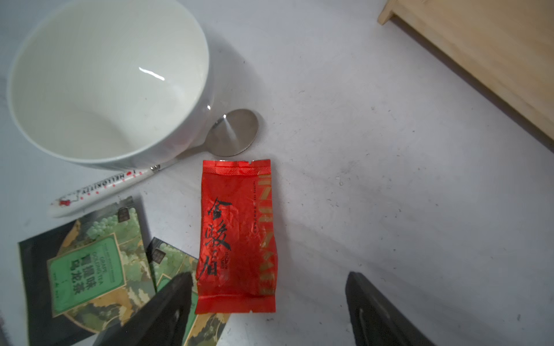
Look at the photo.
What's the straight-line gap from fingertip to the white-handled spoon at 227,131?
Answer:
12.1 cm.
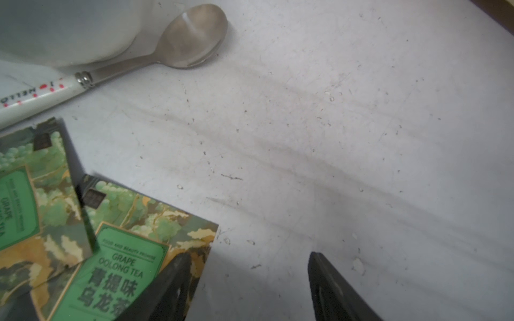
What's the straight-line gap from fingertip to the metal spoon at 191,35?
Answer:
13.5 cm.
